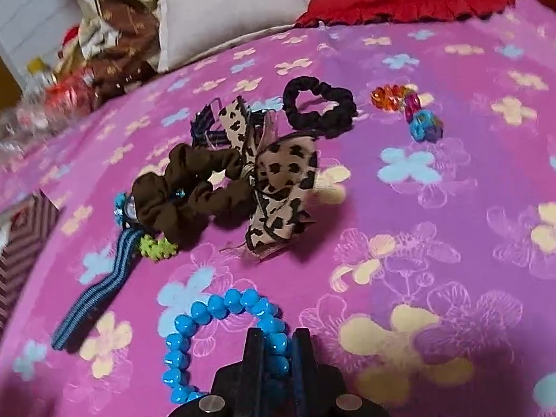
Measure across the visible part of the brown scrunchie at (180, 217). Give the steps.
True size ≈ 6.8 cm
Edges: (138, 219), (242, 164)
Size in the image = √((242 − 138)² + (219 − 164)²) = 118 px
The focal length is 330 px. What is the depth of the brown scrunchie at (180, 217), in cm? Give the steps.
Depth = focal length × true size ÷ size in the image = 330 × 6.8 ÷ 118 = 19.0 cm
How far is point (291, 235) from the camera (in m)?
0.169
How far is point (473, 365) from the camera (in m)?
0.100
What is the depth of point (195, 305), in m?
0.155
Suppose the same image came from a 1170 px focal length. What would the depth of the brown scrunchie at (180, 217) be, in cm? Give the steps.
Depth = focal length × true size ÷ size in the image = 1170 × 6.8 ÷ 118 = 67.4 cm
